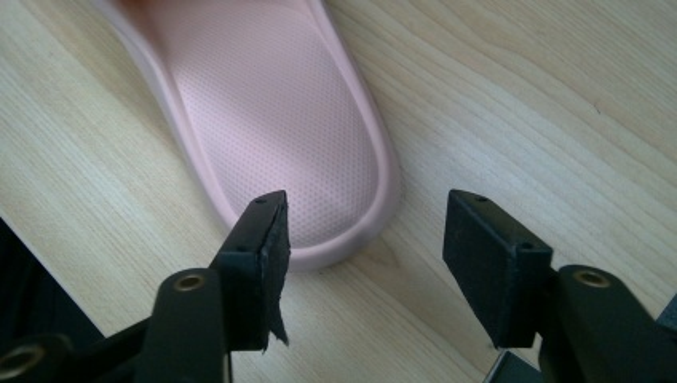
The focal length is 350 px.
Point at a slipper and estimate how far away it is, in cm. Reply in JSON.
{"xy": [245, 64], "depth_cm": 15.6}
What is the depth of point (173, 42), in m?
0.16
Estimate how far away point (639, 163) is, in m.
0.17
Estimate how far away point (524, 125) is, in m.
0.18
